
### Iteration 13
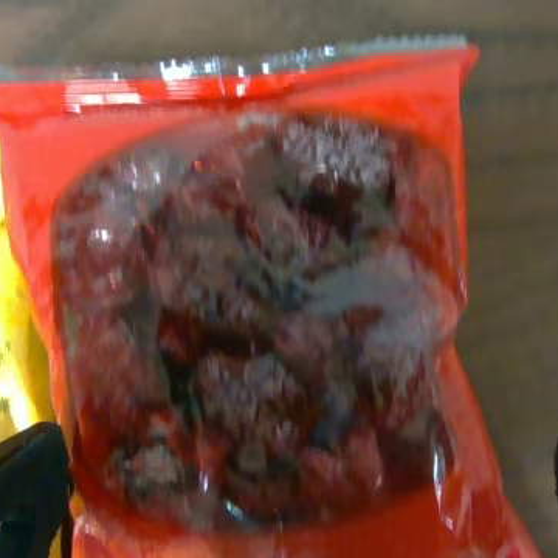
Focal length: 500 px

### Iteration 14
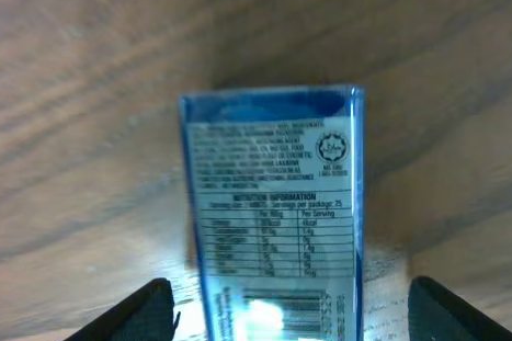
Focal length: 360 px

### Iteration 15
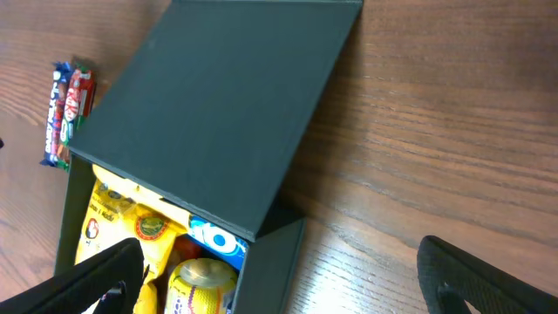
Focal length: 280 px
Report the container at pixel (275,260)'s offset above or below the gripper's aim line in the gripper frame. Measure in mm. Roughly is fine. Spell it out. seventy-six millimetres down
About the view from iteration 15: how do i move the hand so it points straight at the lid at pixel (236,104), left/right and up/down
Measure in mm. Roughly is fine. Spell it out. twenty-nine millimetres left and twenty-one millimetres up
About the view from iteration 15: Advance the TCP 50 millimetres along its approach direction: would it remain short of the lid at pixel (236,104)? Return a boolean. true
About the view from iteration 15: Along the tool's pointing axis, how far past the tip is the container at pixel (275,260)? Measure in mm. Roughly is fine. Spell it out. seventy-five millimetres
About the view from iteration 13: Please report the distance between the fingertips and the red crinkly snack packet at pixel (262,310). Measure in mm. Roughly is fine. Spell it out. twenty-nine millimetres
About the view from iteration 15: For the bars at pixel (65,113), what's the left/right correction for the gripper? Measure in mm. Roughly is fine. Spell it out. two hundred seventy-two millimetres left
